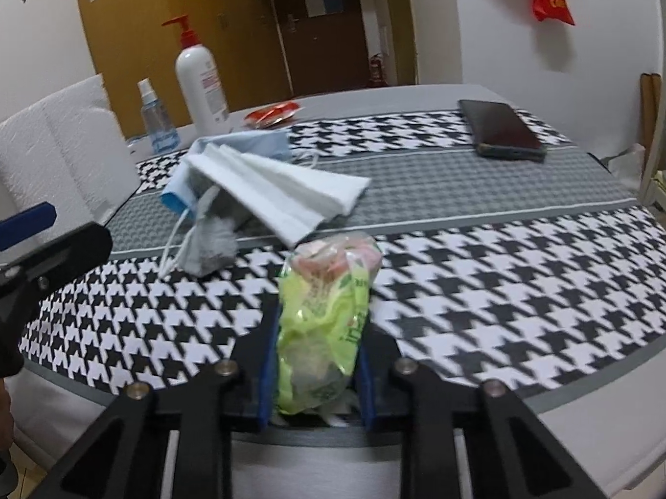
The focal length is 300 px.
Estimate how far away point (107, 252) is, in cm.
10.5
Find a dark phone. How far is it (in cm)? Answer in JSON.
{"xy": [500, 132], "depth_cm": 25.8}
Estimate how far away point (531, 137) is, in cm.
24.1
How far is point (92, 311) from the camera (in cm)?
17.8
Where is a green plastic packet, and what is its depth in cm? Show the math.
Location: (326, 280)
Endpoints: (281, 313), (361, 333)
Size in the image = sqrt((361 - 281)^2 + (333 - 313)^2) = 82 px
Actual size: about 2.9 cm
Distance from the camera = focal length * actual size / size in the image = 300 * 2.9 / 82 = 10.6 cm
